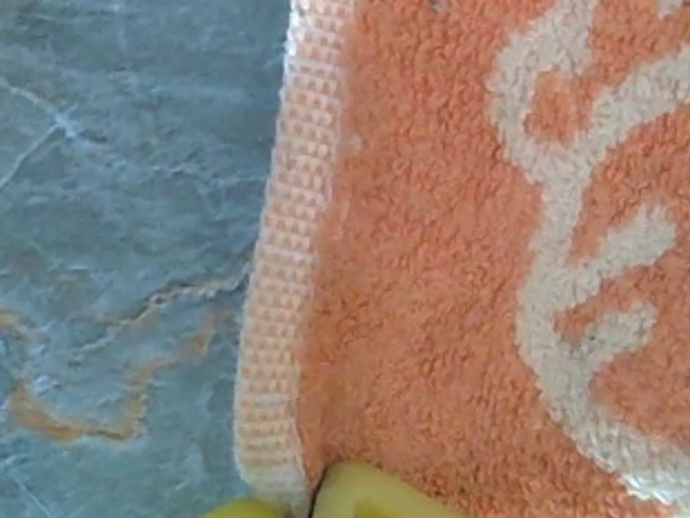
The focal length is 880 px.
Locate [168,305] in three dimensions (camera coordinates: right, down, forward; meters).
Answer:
(-0.018, 0.005, 0.088)

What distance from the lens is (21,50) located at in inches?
3.10

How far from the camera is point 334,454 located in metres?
0.092

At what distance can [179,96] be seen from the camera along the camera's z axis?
8.3 centimetres

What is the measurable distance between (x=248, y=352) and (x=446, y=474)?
0.025 m

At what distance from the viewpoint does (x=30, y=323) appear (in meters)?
0.086

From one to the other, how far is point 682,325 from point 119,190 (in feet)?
0.200

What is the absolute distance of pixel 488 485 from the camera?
0.095 metres

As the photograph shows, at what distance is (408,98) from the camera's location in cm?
8.5

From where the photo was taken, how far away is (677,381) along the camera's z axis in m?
0.097

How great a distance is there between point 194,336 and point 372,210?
0.022 m

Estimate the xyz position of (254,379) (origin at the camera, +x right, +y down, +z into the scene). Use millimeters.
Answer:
(-9, 12, 86)

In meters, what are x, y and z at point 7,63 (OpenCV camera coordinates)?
(-0.031, -0.018, 0.079)

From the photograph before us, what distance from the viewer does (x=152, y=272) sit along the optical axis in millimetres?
87

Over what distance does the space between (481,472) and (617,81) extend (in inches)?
1.69

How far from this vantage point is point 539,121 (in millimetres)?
89

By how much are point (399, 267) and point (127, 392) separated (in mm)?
31
